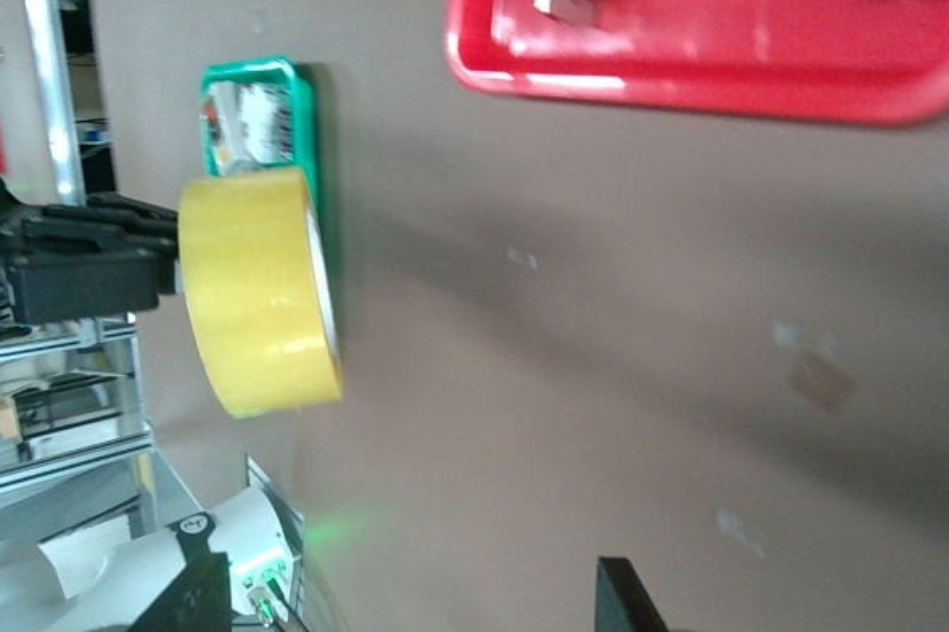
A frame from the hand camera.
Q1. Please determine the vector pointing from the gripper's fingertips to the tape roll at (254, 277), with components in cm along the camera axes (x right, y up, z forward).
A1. (-7.1, 8.6, 8.4)

